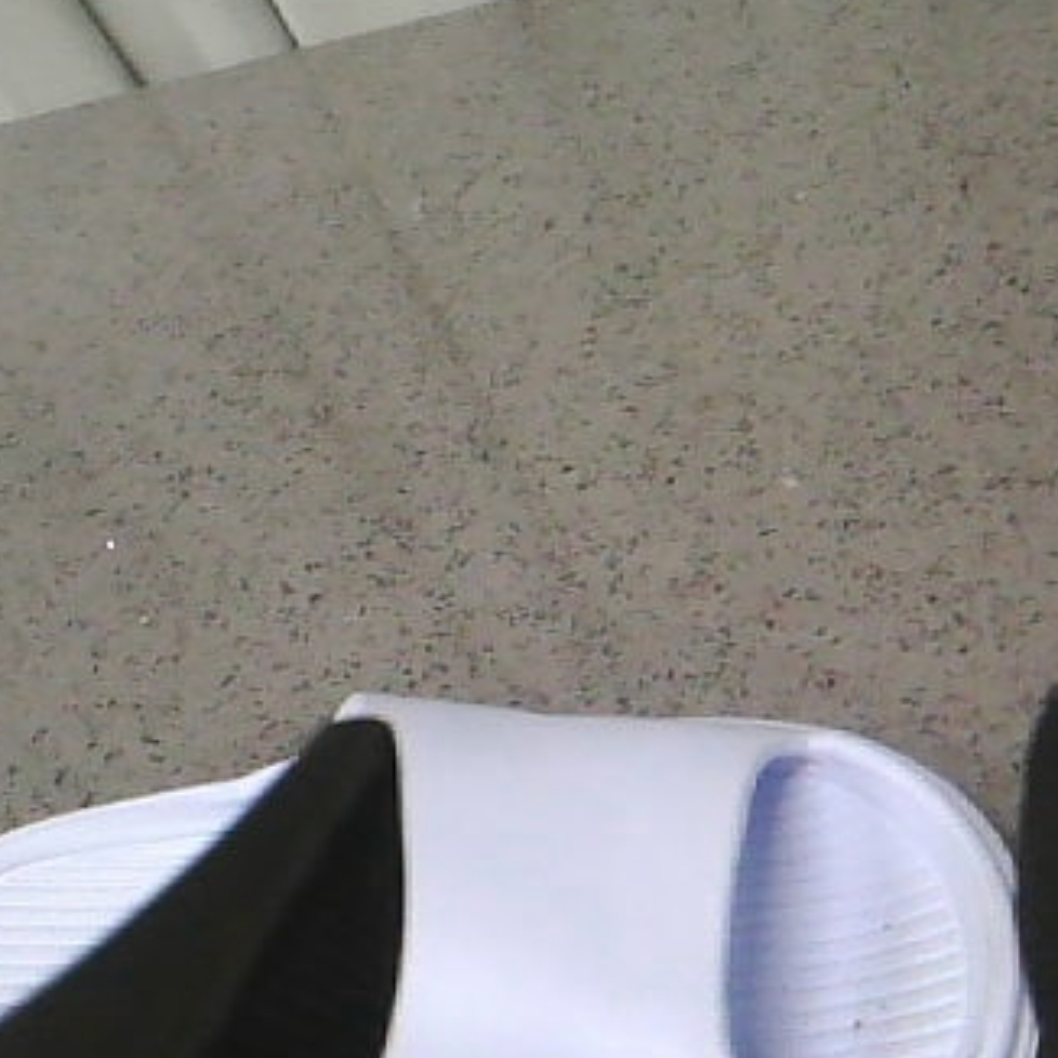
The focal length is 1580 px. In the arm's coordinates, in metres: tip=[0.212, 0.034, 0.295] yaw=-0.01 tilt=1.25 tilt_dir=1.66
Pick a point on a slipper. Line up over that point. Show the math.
Slipper: pixel (709, 952)
Spot straight below the gripper: below the image
Error right in the image ≈ -0.045 m
Error up in the image ≈ 0.072 m
Image right, in the arm's axes = (cos(yaw), sin(yaw)) = (cos(-0.01), sin(-0.01)) = (1.000, -0.010)
Image up, in the arm's axes = (-sin(yaw), cos(yaw)) = (0.010, 1.000)
Move = error right × image right + error up × image up = -0.045 × (1.000, -0.010) + 0.072 × (0.010, 1.000) = (-0.044, 0.072) m
Target = tip + move = (0.212, 0.034) + (-0.044, 0.072) = (0.168, 0.106) m
Length of the move = √((-0.044)² + 0.072²) = 0.084 m
Lined up before the move (within 0.02 m)? 0.084 ≥ 0.02, so no
